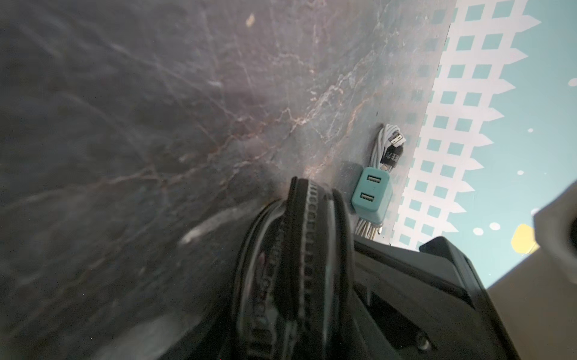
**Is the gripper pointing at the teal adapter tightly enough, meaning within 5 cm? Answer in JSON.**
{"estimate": false}

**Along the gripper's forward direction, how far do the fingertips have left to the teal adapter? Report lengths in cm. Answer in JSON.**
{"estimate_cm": 9.8}

